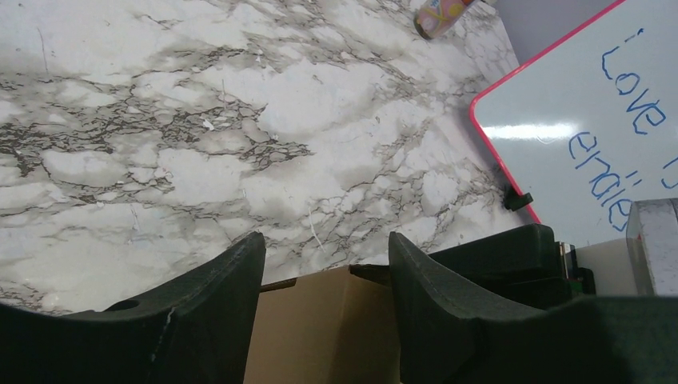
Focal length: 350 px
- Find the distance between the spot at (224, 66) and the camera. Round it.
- 11in
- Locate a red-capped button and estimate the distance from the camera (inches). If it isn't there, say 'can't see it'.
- can't see it
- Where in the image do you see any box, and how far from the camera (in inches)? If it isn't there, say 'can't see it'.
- (320, 328), 5in
